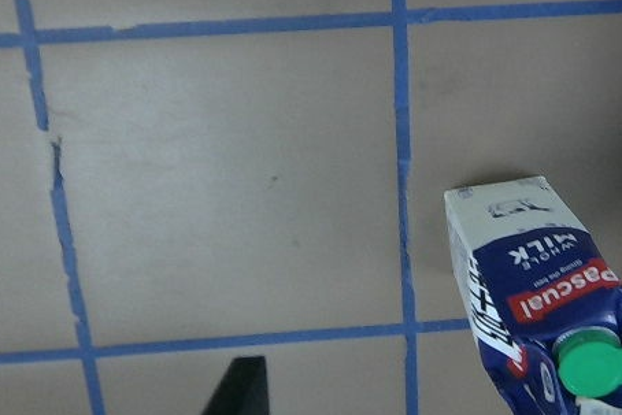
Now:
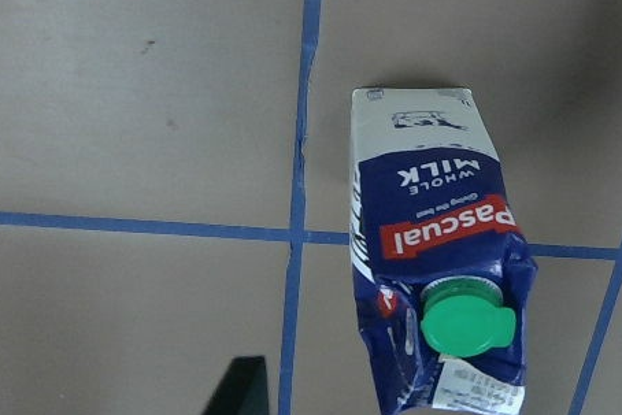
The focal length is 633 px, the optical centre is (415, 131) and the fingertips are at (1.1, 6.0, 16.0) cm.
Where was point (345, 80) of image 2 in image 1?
[437, 185]
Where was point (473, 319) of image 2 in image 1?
[600, 362]
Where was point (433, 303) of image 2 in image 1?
[565, 353]
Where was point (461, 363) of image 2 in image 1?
[595, 403]
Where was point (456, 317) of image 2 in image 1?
[586, 362]
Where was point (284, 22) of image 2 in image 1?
[381, 145]
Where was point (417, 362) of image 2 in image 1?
[560, 405]
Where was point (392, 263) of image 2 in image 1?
[525, 325]
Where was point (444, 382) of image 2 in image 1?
out of view
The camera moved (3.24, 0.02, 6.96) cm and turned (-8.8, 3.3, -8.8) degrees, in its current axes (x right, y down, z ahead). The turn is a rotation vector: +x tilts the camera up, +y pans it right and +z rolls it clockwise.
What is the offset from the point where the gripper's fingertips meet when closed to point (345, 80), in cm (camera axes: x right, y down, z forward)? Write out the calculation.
Same point in image 1: (437, 185)
Lens distortion: small
Corrected for the turn = (437, 185) rotated by (8.8, -3.3, 8.8) degrees = (400, 88)
Shift in x = 400 − 345 = 55 px
Pixels from centre = 400 − 415 = -15 px
Depth = (focal length × move right − pixels from centre × move ahead) / shift = (633 × 3.24 − (-15) × 6.96) / 55 = (2050.92 − (-104.4)) / 55 = 2155.32 / 55 = 39.2 cm
Right of the camera = (x − centre x) × depth / focal length = (345 − 415) × 39.2 / 633 = -4.3 cm
Down from the camera = (y − centre y) × depth / focal length = (80 − 131) × 39.2 / 633 = -3.2 cm
Offset = (right, down, depth) − fingertips = (-4.3, -3.2, 39.2) − (1.1, 6.0, 16.0) = (-5.4, -9.2, 23.2) cm
Would closing now pinch that exact spot? no
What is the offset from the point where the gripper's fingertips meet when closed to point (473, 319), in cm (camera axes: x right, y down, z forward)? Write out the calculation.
Same point in image 1: (600, 362)
Lens distortion: small
Corrected for the turn = (600, 362) rotated by (8.8, -3.3, 8.8) degrees = (526, 276)
Shift in x = 526 − 473 = 53 px
Pixels from centre = 526 − 415 = 111 px
Depth = (focal length × move right − pixels from centre × move ahead) / shift = (633 × 3.24 − 111 × 6.96) / 53 = (2050.92 − 772.56) / 53 = 1278.36 / 53 = 24.1 cm
Right of the camera = (x − centre x) × depth / focal length = (473 − 415) × 24.1 / 633 = 2.2 cm
Down from the camera = (y − centre y) × depth / focal length = (319 − 131) × 24.1 / 633 = 7.2 cm
Offset = (right, down, depth) − fingertips = (2.2, 7.2, 24.1) − (1.1, 6.0, 16.0) = (1.1, 1.2, 8.1) cm
Would closing now pinch that exact spot? no
